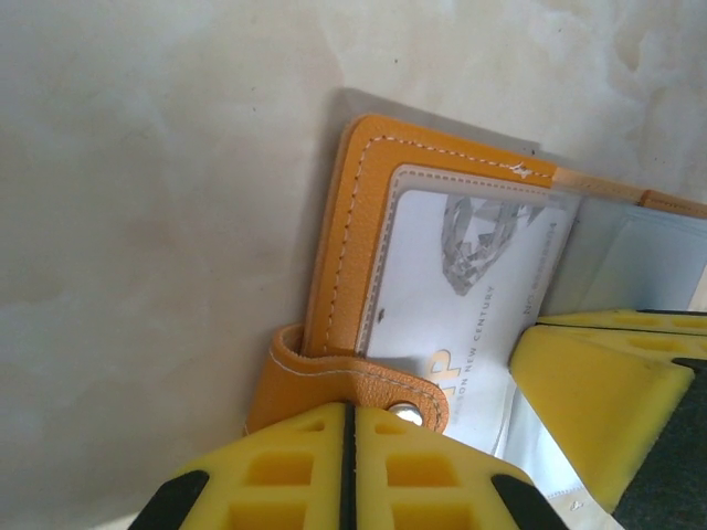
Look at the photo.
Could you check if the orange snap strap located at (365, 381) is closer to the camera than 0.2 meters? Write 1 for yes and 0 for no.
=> 1
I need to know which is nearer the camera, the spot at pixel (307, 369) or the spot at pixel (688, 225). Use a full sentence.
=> In the depth comparison of the spot at pixel (307, 369) and the spot at pixel (688, 225), the closer one is the spot at pixel (307, 369).
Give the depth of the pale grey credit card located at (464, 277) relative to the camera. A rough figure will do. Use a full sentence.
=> Measured from the camera, the pale grey credit card located at (464, 277) is 0.10 meters away.
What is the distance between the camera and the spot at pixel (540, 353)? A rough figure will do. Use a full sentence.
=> In this image, the depth of the spot at pixel (540, 353) is roughly 0.11 meters.
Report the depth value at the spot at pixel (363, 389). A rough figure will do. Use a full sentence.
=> The depth of the spot at pixel (363, 389) is 0.09 meters.
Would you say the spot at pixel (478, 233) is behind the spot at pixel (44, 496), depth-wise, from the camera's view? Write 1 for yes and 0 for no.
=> 1
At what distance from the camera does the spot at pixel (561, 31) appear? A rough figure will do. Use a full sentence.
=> In this image, the depth of the spot at pixel (561, 31) is roughly 0.10 meters.
